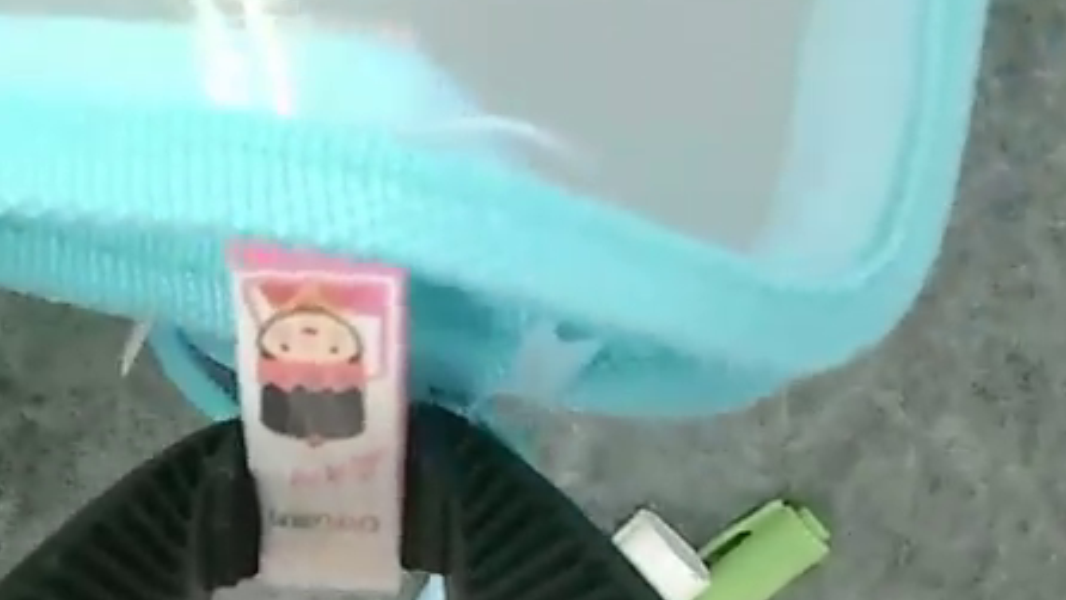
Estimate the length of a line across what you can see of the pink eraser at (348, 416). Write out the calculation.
True size ≈ 1.8 cm
Edges: (243, 418), (408, 415)
Size in pixels = √((408 − 243)² + (418 − 415)²) = 165 px
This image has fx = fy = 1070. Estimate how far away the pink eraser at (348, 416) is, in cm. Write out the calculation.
Distance from the camera = focal length × true size ÷ size in pixels = 1070 × 1.8 ÷ 165 = 11.7 cm
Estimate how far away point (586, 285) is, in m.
0.107
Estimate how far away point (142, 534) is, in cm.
10.5
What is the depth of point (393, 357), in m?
0.117
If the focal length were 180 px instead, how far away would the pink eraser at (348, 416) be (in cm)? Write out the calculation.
Distance from the camera = focal length × true size ÷ size in pixels = 180 × 1.8 ÷ 165 = 2.0 cm
